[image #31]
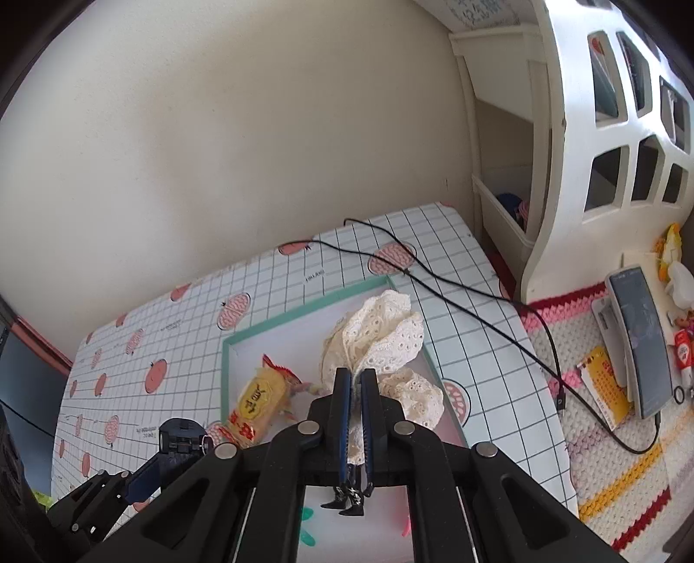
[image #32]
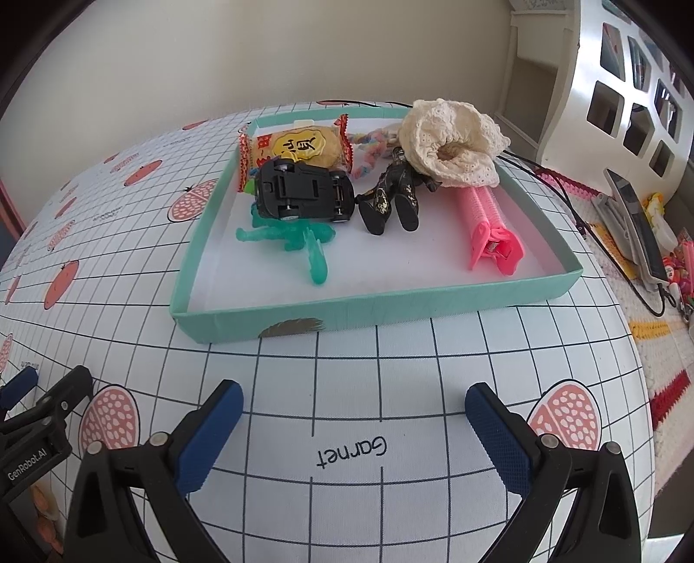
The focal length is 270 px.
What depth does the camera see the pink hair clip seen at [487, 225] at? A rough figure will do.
around 14 cm
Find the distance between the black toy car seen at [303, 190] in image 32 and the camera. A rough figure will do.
around 14 cm
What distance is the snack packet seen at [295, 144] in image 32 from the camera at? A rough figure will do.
around 18 cm
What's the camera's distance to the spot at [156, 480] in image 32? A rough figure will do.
around 4 cm
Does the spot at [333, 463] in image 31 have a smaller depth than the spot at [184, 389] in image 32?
yes
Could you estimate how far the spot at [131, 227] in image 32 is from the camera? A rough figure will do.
around 19 cm
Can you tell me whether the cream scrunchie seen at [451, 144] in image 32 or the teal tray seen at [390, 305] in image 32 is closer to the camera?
the teal tray
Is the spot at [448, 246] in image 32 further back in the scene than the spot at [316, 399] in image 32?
yes
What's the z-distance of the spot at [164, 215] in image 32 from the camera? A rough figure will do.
around 20 cm
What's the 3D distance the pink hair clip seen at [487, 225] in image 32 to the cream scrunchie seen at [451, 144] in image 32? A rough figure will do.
around 8 cm
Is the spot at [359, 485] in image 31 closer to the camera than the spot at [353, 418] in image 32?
no
